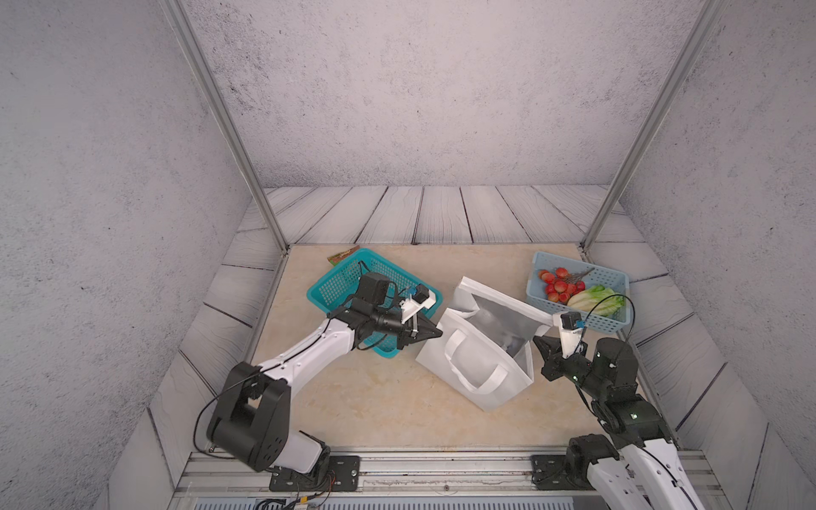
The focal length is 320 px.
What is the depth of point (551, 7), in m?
0.728
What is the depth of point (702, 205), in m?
0.766
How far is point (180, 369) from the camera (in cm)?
74.0
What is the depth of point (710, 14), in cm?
71.2
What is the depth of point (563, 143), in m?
0.967
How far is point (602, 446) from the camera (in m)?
0.659
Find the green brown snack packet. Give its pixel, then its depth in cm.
(333, 259), 117.5 cm
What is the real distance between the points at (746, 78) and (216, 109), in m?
1.228
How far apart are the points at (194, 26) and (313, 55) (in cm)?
26.8
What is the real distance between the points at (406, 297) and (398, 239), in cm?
60.4
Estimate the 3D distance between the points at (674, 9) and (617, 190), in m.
0.471
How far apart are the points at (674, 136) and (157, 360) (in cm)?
134.8
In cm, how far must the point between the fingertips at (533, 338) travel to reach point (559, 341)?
10.7
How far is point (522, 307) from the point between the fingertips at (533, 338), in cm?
10.7
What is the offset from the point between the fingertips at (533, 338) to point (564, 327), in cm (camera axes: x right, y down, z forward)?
2.4, -4.6, -10.9
